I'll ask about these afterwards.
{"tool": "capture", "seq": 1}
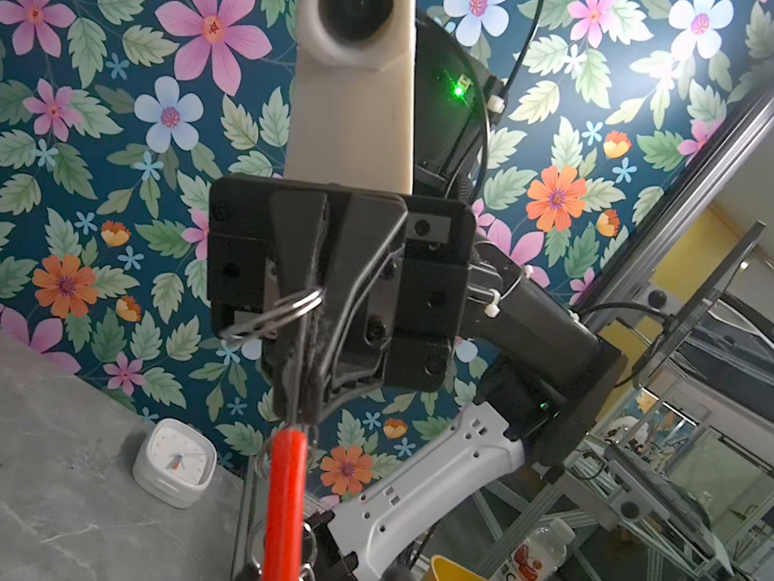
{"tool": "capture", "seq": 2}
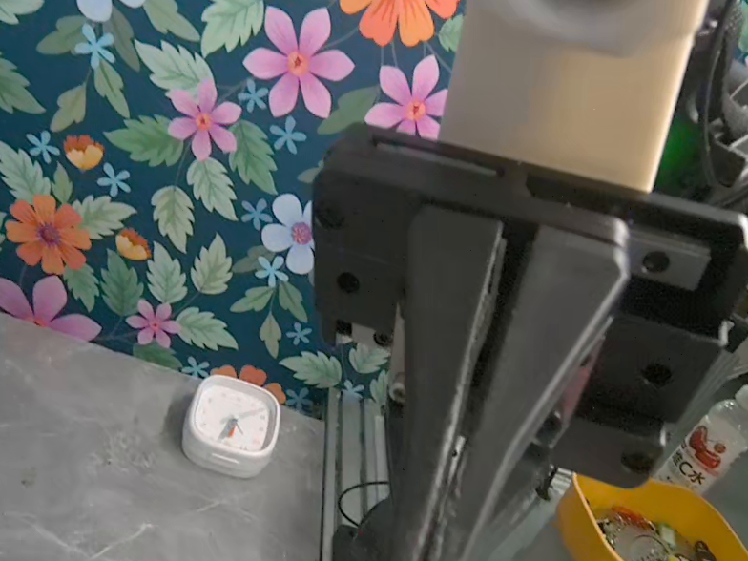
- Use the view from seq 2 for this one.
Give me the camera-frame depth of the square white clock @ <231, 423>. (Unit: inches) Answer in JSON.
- {"answer_in": 25.4}
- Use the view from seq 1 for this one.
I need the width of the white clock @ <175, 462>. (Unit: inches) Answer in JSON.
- {"answer_in": 3.7}
